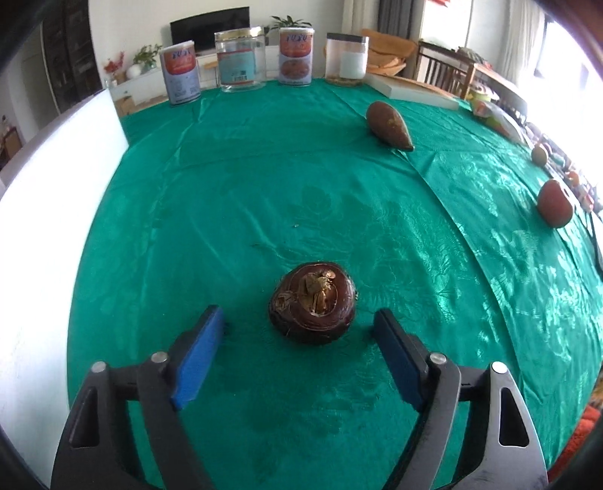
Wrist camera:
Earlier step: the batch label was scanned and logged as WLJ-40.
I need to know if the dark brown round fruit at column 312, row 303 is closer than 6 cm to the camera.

nope

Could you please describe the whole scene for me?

A two-fingered gripper is held open over a table covered with a shiny green cloth, with a dark brown round object between its fingers. Other fruit-like items lie farther back and to the right, and a row of cans and jars stands at the far end. Behind the table is a bright room with a dark screen, a plant and some wooden furniture.

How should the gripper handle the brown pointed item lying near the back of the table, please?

Gently, around its thicker middle.

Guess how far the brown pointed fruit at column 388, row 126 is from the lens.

21.0 cm

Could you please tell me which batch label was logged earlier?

The batch label logged earlier was WLJ-40.

